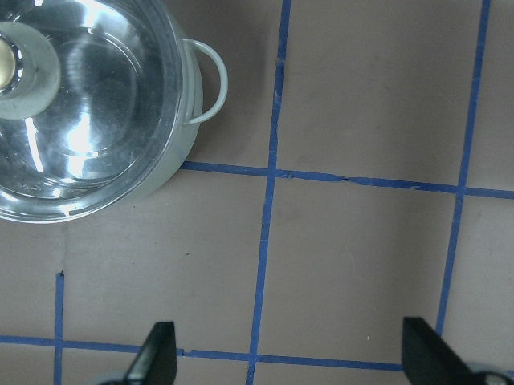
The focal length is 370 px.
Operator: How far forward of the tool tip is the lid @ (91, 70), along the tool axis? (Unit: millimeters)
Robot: 252 mm
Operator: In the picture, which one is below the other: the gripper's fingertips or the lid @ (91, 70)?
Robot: the gripper's fingertips
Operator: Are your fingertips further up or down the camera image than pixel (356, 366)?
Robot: up
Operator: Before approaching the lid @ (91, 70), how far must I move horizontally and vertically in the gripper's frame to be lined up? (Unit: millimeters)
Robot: left 189 mm and up 160 mm
